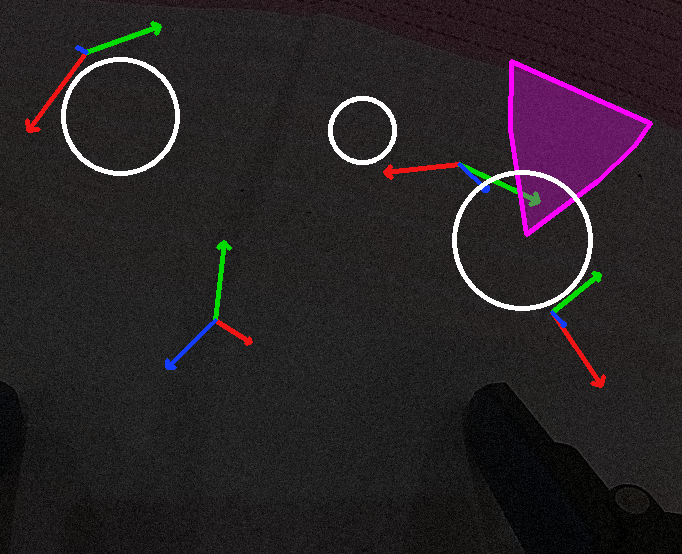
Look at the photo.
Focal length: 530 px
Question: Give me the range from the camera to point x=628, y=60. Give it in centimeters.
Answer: 23.3

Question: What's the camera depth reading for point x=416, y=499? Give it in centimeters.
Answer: 10.9

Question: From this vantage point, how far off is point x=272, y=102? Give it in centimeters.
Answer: 16.9

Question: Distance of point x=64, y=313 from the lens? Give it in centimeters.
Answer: 11.7

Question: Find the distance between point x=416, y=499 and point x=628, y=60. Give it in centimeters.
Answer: 24.5

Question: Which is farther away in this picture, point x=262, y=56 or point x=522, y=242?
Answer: point x=262, y=56

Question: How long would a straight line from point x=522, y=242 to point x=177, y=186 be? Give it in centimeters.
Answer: 10.4

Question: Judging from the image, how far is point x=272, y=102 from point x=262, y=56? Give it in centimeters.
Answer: 2.8

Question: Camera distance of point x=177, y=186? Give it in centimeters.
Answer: 14.4

